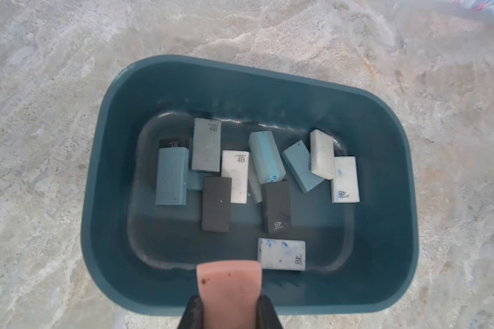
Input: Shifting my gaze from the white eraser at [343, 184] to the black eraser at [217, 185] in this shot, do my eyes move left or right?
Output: Left
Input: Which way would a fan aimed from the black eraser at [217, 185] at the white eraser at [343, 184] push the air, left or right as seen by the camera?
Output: Right
